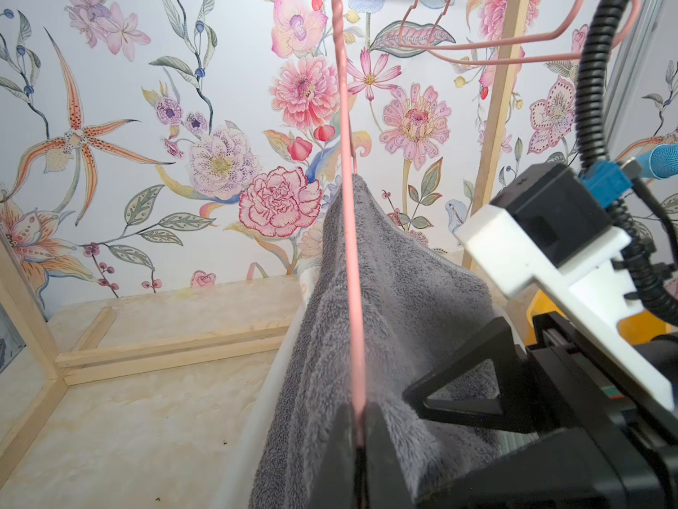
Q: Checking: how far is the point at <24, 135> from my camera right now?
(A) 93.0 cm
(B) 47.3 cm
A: (B)
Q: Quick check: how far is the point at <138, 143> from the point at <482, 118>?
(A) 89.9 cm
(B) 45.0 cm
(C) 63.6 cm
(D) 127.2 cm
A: (C)
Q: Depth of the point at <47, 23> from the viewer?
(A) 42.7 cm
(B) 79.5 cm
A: (A)
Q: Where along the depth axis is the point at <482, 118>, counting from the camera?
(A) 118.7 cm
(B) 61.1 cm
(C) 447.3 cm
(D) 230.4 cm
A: (B)
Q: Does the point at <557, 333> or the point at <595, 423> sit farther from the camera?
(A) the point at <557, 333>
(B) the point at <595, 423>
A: (A)
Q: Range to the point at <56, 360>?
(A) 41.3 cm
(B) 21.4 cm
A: (A)
